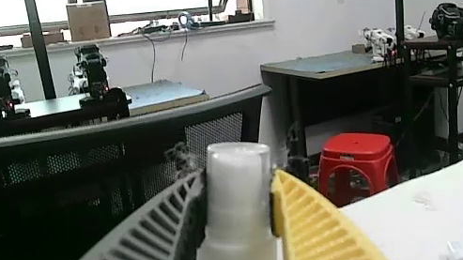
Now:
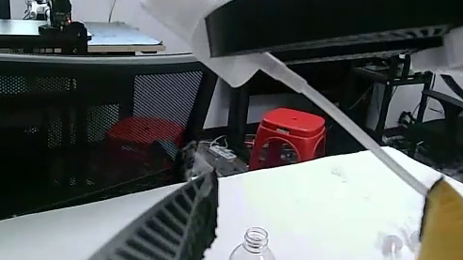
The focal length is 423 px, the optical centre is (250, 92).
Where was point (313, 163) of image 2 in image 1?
[390, 192]
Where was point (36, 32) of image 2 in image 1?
[78, 106]
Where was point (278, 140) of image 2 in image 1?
[344, 168]
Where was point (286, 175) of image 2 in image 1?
[362, 211]
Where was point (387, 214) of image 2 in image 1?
out of view
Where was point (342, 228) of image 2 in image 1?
out of view
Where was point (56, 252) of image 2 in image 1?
out of view
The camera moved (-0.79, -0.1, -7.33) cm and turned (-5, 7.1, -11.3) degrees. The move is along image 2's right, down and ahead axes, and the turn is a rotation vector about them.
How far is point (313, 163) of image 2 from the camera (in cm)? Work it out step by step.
Same point in image 1: (390, 192)
Lens distortion: small
Corrected for the turn = (390, 192) rotated by (5, -7.1, 11.3) degrees = (315, 171)
Disparity in y = 171 - 163 = 8 px, too small to triangulate
Depth ≈ 73.4 cm
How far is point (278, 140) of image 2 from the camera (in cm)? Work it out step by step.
Same point in image 1: (344, 168)
Lens distortion: small
Corrected for the turn = (344, 168) rotated by (5, -7.1, 11.3) degrees = (277, 141)
Disparity in x = 277 - 278 = -1 px, too small to triangulate
Depth ≈ 176.5 cm
